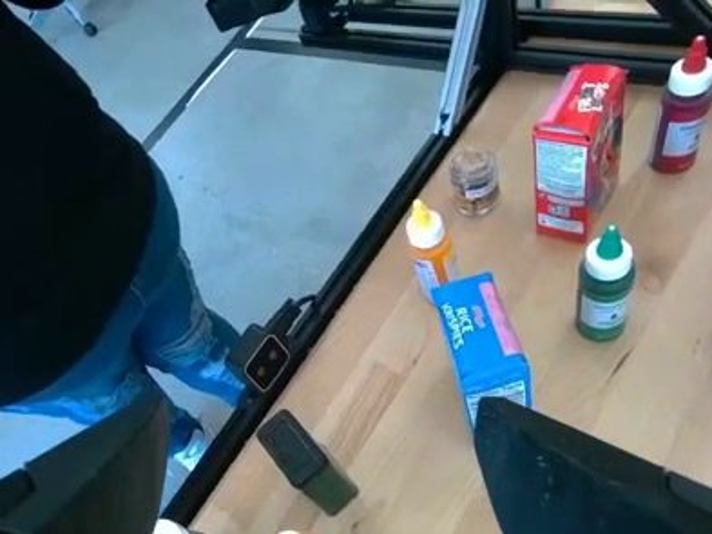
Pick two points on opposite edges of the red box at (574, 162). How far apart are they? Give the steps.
True size ≈ 13.5 cm
Edges: (569, 237), (582, 65)
Size in the image = √((582 - 569)² + (237 - 65)²) = 172 px
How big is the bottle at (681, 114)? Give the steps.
True size ≈ 11.0 cm
Edges: (665, 172), (704, 39)
Size in the image = √((704 - 665)² + (172 - 39)²) = 139 px
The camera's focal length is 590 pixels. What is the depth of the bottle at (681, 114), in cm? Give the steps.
Distance = focal length · true size / size in the image = 590 · 11.0 / 139 = 46.7 cm
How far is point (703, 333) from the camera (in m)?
0.43
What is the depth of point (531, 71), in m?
0.63
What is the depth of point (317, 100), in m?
2.12
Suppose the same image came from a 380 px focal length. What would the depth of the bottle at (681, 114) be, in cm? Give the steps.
Distance = focal length · true size / size in the image = 380 · 11.0 / 139 = 30.1 cm
